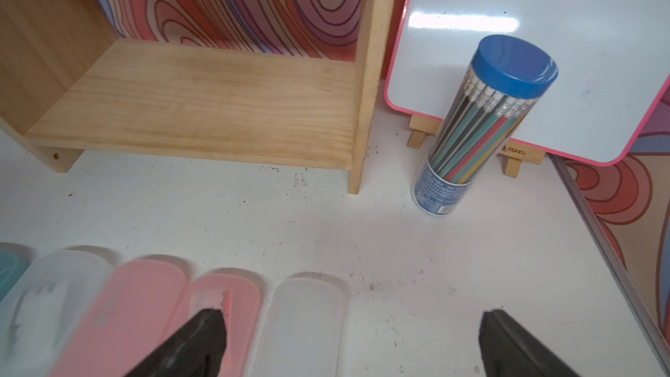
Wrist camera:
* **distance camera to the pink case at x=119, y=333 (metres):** 0.250
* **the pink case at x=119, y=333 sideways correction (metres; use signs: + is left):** +0.224
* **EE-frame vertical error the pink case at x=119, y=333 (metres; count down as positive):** +0.150
